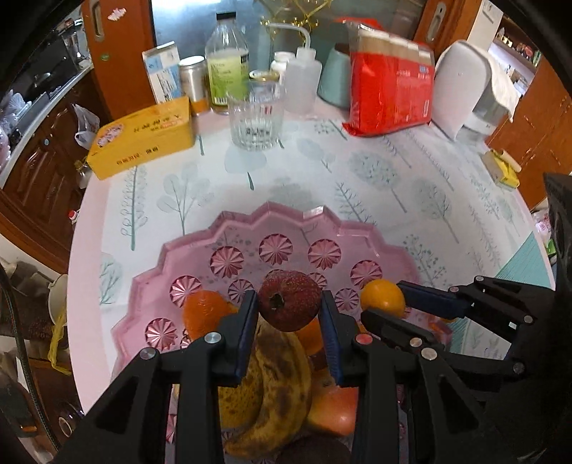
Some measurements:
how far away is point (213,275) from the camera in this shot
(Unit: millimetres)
179 mm

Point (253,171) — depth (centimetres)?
28.6 cm

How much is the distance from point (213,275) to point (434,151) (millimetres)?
497 mm

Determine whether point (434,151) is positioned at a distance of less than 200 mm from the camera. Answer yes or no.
No

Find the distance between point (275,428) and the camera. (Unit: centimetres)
10.4 cm

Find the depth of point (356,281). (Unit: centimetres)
19.3 cm

